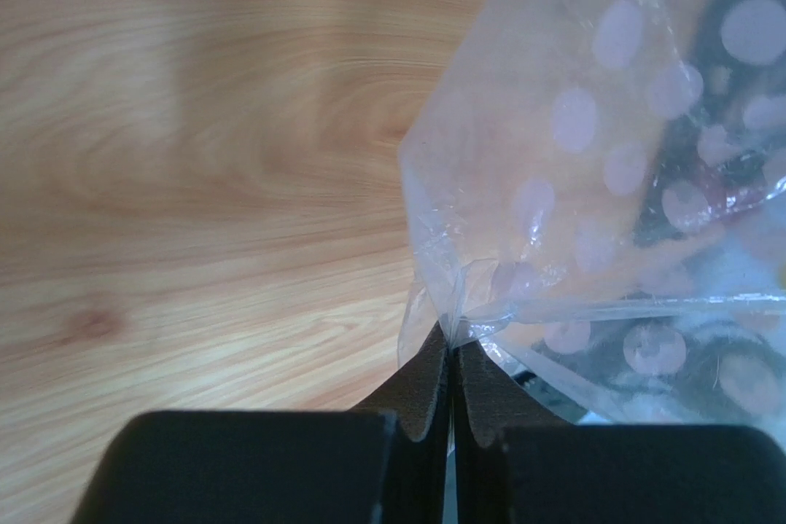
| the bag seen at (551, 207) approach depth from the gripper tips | 12 cm |
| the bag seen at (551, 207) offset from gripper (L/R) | 5 cm to the right |
